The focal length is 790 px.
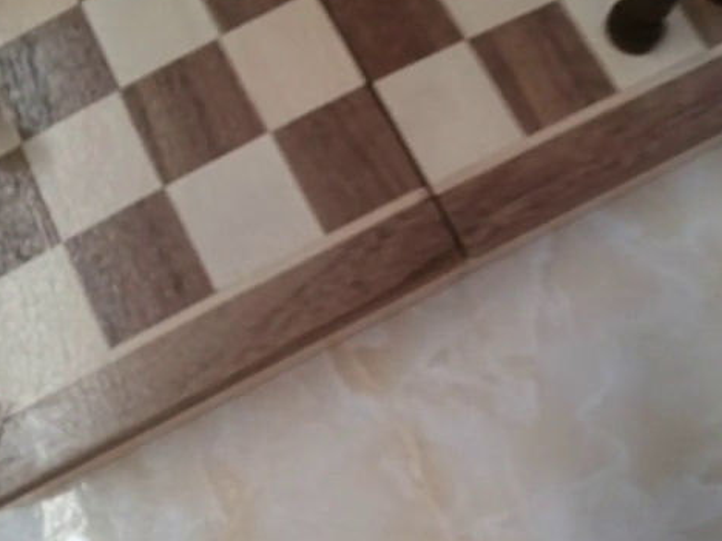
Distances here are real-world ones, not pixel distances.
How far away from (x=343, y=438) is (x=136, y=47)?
0.390ft

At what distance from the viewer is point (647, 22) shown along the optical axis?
189 millimetres

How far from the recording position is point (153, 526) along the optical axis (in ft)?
0.67

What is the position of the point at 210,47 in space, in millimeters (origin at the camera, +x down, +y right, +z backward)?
(-59, -40, -202)

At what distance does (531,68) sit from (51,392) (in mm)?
147

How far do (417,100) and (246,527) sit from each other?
0.12m

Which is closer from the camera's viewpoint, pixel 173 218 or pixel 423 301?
pixel 173 218

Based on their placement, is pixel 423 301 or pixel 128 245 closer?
pixel 128 245

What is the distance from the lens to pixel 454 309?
0.21 m

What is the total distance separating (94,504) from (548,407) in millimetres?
128

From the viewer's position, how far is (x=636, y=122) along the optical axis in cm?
19.7

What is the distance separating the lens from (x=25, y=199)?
19.6 centimetres

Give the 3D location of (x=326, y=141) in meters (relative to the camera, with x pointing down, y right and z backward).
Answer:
(-0.033, -0.009, -0.197)

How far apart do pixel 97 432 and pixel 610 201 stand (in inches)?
5.93

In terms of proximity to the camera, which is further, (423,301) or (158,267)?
(423,301)

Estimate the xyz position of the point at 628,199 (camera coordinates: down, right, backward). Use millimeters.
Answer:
(-21, 77, -220)

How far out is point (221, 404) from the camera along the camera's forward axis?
0.21 m

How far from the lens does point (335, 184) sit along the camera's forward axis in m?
0.20

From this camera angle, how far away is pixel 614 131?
0.20m

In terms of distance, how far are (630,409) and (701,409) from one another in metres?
0.02

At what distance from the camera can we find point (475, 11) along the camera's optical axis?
0.20 m
